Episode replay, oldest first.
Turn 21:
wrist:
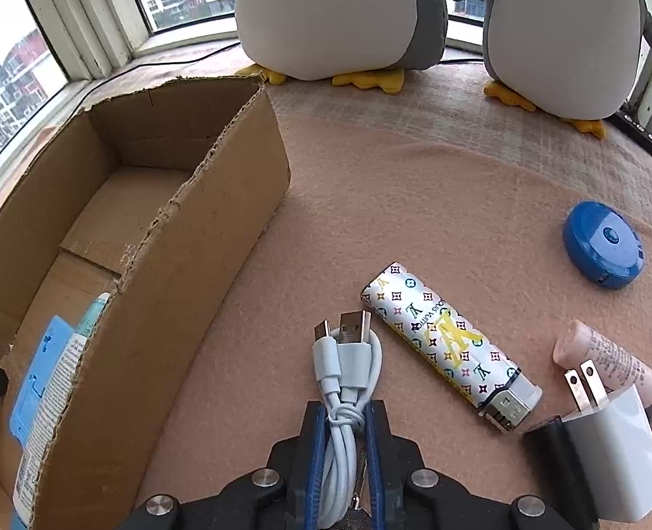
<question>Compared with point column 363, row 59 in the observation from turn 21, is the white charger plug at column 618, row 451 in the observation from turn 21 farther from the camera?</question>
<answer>Nope.</answer>
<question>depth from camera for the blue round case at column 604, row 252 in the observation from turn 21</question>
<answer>Close to 0.129 m.</answer>
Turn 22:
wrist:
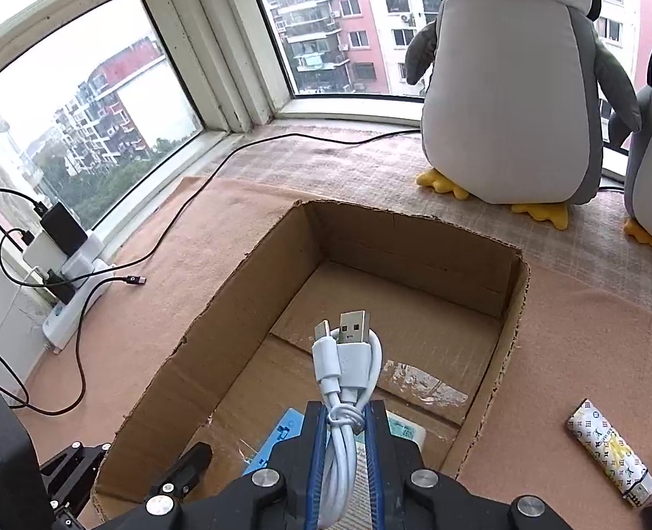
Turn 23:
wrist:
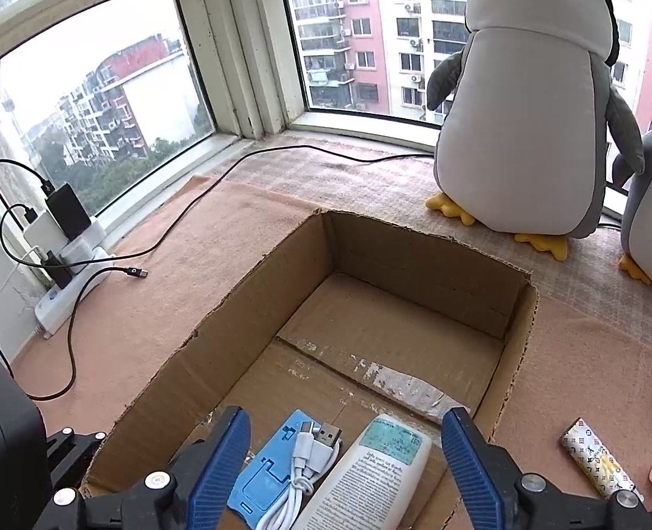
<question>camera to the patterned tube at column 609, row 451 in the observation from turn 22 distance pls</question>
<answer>0.127 m.</answer>
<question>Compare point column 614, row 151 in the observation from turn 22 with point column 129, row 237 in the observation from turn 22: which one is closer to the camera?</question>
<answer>Going with point column 614, row 151 in the observation from turn 22.</answer>
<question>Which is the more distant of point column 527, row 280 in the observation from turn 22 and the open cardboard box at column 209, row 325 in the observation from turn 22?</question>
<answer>The open cardboard box at column 209, row 325 in the observation from turn 22 lies farther out.</answer>
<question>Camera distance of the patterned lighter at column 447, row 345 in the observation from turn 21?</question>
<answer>0.120 m from the camera.</answer>
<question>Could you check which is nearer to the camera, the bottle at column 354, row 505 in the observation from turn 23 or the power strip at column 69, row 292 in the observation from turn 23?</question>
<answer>The bottle is nearer the lens.</answer>
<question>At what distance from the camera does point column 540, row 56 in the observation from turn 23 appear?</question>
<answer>About 0.196 m.</answer>
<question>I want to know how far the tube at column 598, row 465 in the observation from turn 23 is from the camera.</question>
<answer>About 0.136 m.</answer>
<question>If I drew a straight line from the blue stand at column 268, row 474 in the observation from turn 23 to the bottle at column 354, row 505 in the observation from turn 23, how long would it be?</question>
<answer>approx 0.061 m</answer>
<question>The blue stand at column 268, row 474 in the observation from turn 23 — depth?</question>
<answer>Approximately 0.174 m.</answer>
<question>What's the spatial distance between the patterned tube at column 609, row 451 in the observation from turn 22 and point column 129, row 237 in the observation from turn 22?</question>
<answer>Just about 0.563 m.</answer>
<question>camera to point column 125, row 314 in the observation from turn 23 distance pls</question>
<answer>Around 0.315 m.</answer>
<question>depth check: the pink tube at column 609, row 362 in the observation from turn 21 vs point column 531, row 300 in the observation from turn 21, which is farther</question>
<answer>It's point column 531, row 300 in the observation from turn 21.</answer>
